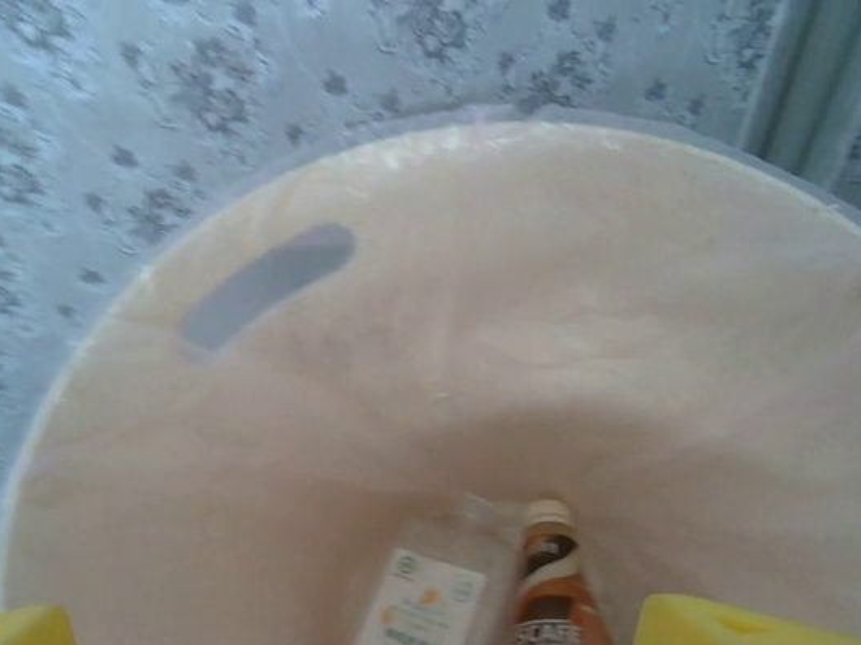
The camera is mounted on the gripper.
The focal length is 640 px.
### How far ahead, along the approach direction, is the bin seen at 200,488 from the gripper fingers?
Roughly 159 millimeters ahead of the tips.

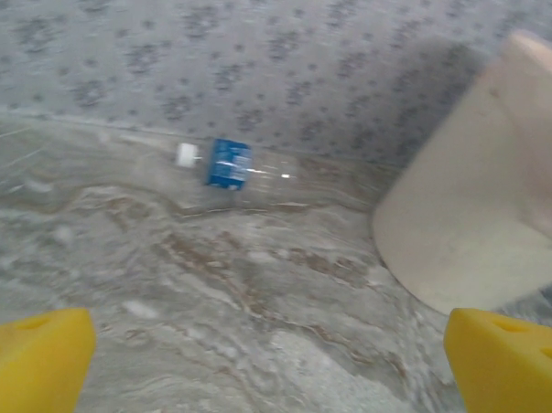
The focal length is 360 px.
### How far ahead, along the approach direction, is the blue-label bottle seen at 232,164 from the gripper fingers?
Roughly 351 millimeters ahead of the tips.

